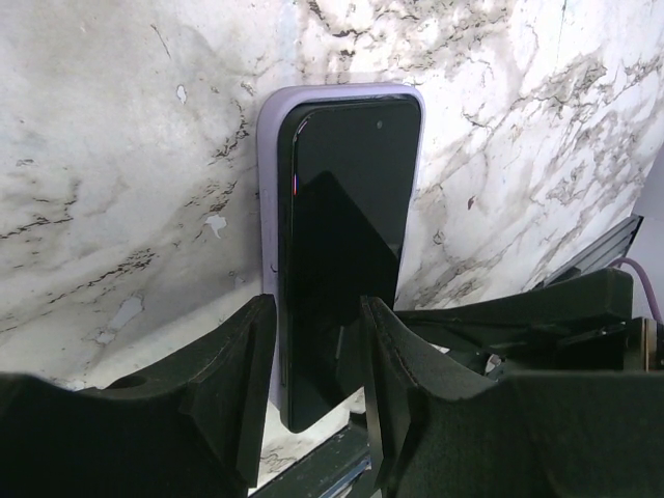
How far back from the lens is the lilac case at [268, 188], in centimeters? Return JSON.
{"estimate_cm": 13.9}
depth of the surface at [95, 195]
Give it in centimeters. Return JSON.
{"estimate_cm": 11.2}
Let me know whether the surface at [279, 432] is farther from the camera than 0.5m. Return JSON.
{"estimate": false}
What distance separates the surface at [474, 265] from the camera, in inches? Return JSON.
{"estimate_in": 11.8}
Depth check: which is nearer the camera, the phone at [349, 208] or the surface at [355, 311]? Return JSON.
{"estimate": "phone at [349, 208]"}
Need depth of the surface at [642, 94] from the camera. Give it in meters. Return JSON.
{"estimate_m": 0.392}
